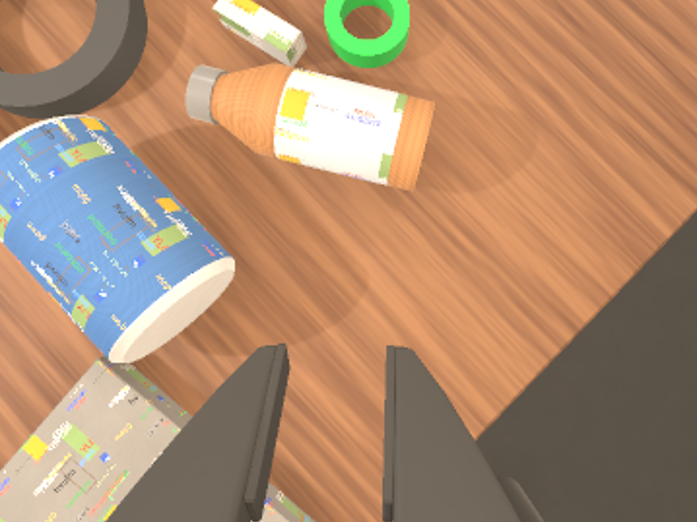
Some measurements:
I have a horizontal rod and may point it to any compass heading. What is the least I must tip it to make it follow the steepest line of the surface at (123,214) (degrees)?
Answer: 34 deg
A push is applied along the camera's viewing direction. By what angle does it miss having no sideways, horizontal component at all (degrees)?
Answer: 4 deg
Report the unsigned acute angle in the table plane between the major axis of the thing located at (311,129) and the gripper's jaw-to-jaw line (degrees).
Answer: 13 deg
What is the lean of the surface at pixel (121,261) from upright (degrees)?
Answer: 78 deg
